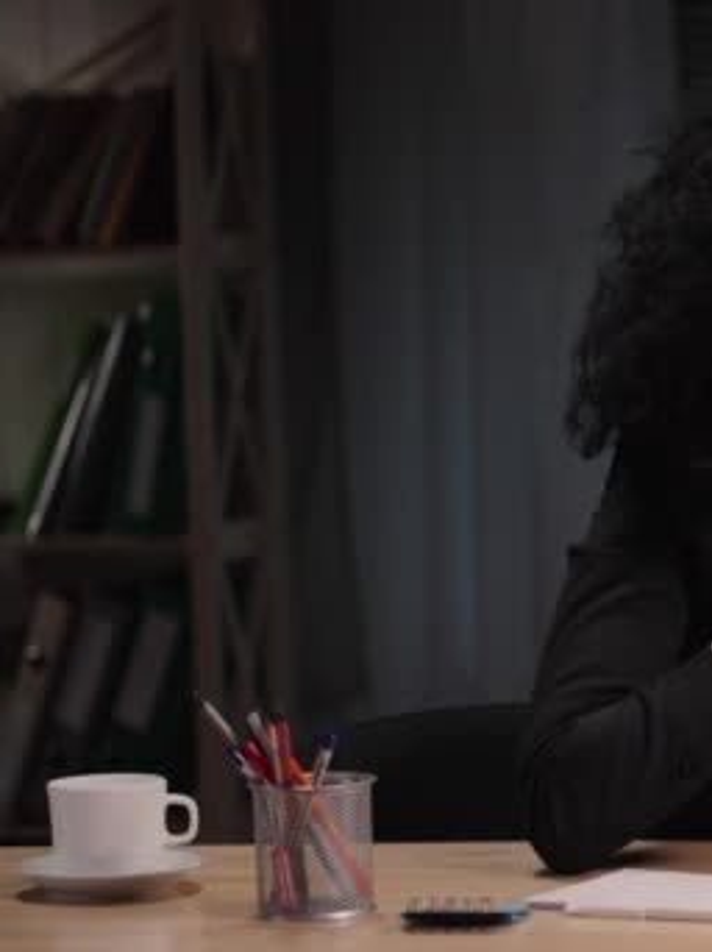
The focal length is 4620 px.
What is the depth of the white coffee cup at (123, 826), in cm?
341.7
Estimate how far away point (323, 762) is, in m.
3.332
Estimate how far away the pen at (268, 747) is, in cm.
333.0
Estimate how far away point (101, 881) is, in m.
3.421
